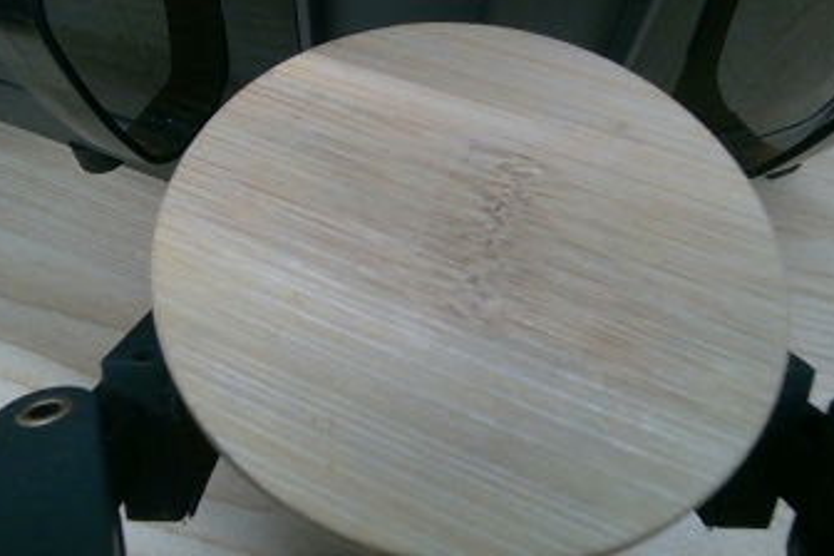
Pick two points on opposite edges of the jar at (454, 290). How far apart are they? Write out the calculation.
Real span ≈ 7.7 cm
Opposite edges: (152, 290), (785, 290)
Apparent span = 785 - 152 = 633 px
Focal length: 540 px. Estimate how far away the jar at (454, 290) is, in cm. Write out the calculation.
Depth = focal length * real span / apparent span = 540 * 7.7 / 633 = 6.6 cm
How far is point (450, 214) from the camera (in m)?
0.069
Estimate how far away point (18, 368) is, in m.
0.145
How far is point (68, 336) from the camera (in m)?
0.151
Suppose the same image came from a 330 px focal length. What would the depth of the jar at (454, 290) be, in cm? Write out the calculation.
Depth = focal length * real span / apparent span = 330 * 7.7 / 633 = 4.0 cm
